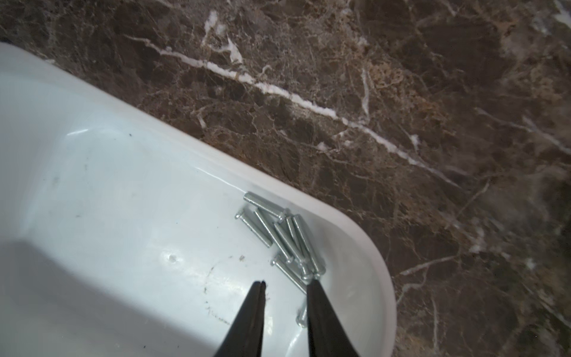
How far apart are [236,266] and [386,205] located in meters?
0.120

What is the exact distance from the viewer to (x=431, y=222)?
0.153 meters

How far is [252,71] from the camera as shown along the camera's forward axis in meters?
0.154

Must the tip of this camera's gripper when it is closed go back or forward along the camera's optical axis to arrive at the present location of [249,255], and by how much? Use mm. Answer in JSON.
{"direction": "forward", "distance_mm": 53}

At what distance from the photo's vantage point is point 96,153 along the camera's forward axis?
14.8 cm

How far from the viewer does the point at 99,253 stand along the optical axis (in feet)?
0.482

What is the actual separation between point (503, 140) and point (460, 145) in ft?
0.112

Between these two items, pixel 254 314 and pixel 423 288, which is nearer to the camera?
pixel 254 314

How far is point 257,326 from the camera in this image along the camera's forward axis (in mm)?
71

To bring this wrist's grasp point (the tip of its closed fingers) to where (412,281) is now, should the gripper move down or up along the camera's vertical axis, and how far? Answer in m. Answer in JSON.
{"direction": "down", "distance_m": 0.022}

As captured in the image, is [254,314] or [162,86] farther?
[162,86]

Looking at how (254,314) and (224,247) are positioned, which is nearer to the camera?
(254,314)

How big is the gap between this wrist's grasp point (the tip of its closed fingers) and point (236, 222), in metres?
0.067

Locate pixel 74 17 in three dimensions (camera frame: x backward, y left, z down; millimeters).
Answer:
(-153, 160, -116)

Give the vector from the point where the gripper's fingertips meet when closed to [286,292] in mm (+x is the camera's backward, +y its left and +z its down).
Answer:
(-53, -2, 27)

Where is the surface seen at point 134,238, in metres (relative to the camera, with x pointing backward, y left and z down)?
(-0.147, 0.109, 0.041)

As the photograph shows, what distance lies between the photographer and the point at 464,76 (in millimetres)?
156

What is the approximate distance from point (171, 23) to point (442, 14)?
212 millimetres

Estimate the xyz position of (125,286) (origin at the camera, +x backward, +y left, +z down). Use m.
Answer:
(-0.147, 0.116, 0.073)

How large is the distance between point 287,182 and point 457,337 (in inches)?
6.66

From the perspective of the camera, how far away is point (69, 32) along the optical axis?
153 mm

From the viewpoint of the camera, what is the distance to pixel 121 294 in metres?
0.146

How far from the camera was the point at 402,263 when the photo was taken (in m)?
0.152

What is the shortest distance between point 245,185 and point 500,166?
0.646ft

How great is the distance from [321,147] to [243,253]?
0.094 metres
